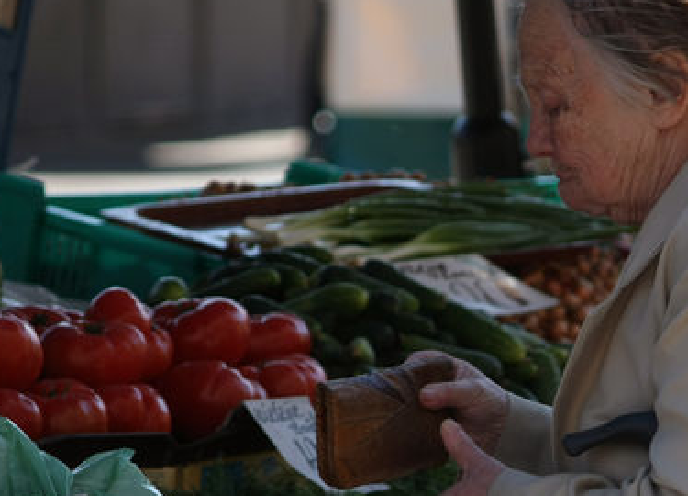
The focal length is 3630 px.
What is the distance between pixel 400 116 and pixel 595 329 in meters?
17.7

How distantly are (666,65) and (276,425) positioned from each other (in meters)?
2.98

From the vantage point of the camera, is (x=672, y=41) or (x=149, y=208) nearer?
(x=672, y=41)

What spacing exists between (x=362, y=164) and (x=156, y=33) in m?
13.5

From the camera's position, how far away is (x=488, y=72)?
1180 cm

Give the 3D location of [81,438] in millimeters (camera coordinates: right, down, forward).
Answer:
(-460, 333, 6371)

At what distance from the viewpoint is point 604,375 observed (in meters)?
3.96

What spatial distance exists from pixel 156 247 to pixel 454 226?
0.85m

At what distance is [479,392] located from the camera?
4.39 metres

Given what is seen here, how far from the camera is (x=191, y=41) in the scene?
36640mm

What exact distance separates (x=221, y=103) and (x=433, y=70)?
16455mm

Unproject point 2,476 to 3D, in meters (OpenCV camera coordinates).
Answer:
(-0.48, 0.32, 5.14)

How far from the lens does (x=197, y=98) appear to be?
37.0m

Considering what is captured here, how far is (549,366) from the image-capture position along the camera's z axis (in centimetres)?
835

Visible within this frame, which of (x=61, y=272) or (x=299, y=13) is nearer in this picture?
(x=61, y=272)

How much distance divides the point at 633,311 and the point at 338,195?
7.16 metres

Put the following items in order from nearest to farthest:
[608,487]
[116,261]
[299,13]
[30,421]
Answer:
[608,487] → [30,421] → [116,261] → [299,13]

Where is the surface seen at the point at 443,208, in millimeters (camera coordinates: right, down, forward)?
(282, -112, 10322)

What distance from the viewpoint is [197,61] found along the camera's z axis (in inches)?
1448

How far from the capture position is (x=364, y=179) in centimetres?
1157

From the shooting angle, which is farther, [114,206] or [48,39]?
[48,39]

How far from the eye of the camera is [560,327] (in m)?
9.38

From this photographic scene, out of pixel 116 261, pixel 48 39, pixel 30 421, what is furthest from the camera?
pixel 48 39
